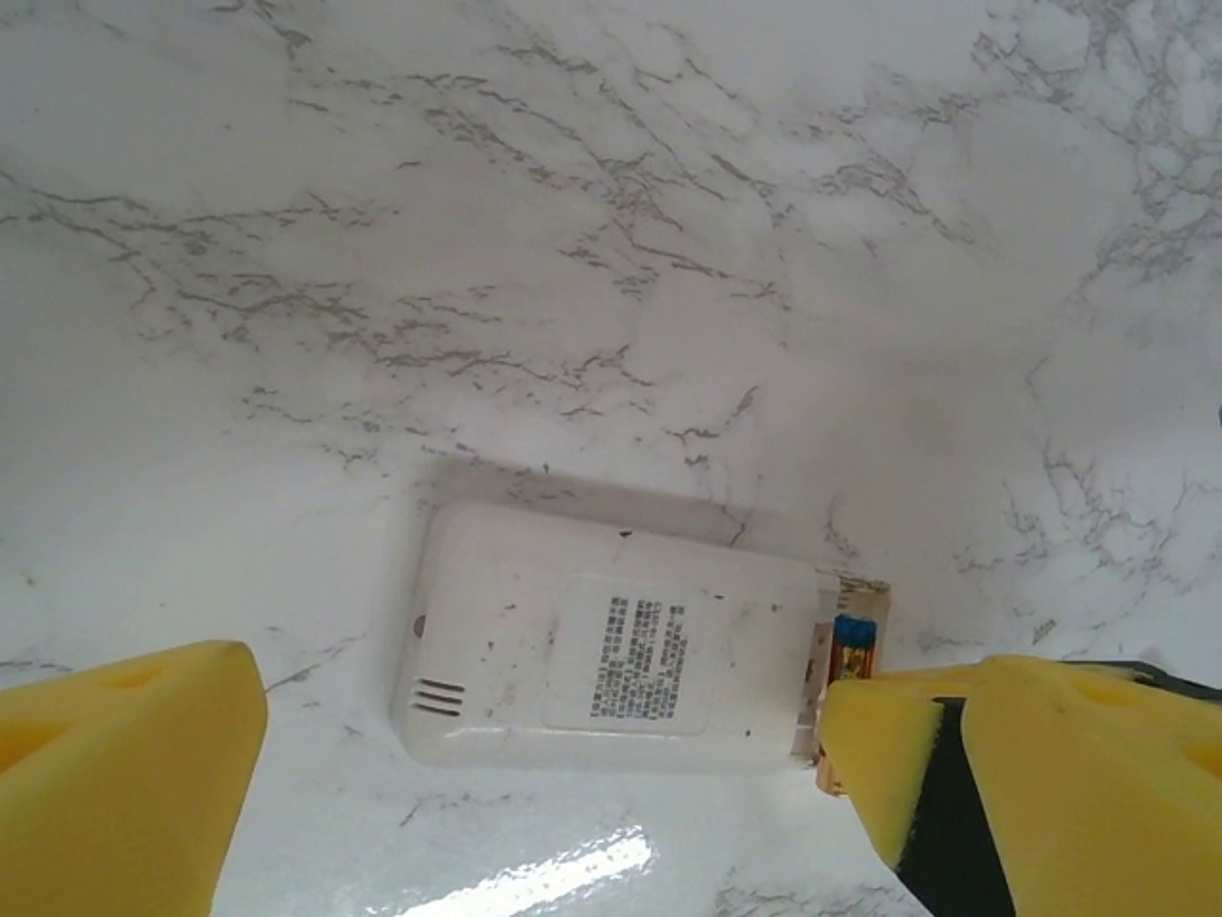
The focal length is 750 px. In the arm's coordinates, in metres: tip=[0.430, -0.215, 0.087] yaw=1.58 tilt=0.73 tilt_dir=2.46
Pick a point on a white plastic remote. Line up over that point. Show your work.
White plastic remote: at (611, 652)
Going straight down, the gripper lands at: (472, 613)
Gap right in the image ≈ 0.031 m
Gap up in the image ≈ -0.010 m
Image right, in the arm's axes = (cos(yaw), sin(yaw)) = (cos(1.58), sin(1.58)) = (-0.009, 1.000)
Image up, in the arm's axes = (-sin(yaw), cos(yaw)) = (-1.000, -0.009)
Move = gap right * image right + gap up * image up = 0.031 * (-0.009, 1.000) + (-0.010) * (-1.000, -0.009) = (0.010, 0.031) m
Target = tip + move = (0.430, -0.215) + (0.010, 0.031) = (0.440, -0.184) m
Length of the move = sqrt(0.010^2 + 0.031^2) = 0.033 m
Lined up to begin with (within 0.02 m)? 0.033 >= 0.02, so no
